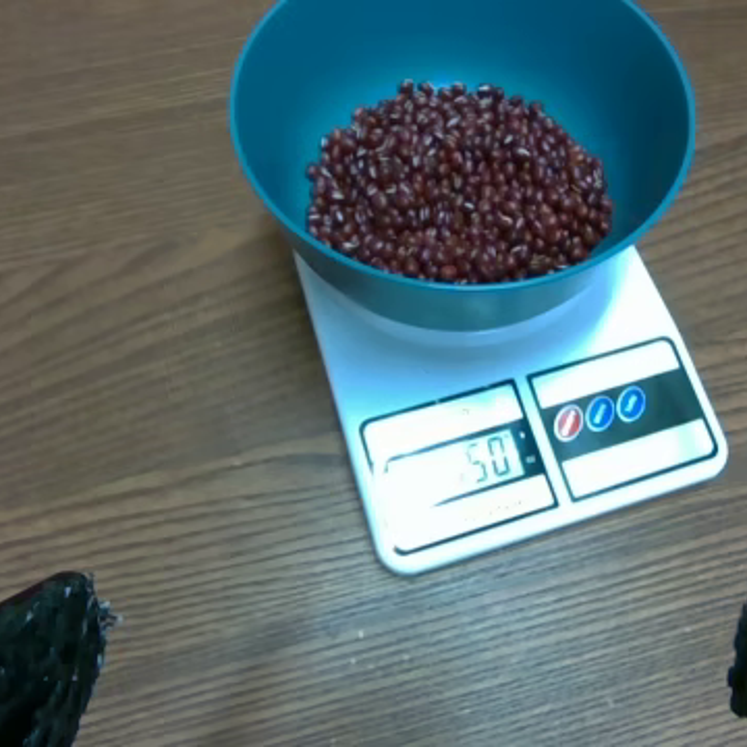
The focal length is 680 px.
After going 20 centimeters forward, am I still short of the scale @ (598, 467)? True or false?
False.
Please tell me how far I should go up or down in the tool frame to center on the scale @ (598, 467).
Move the gripper 8.3 centimeters down.
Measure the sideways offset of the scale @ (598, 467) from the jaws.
Estimate: 6.9 centimeters right.
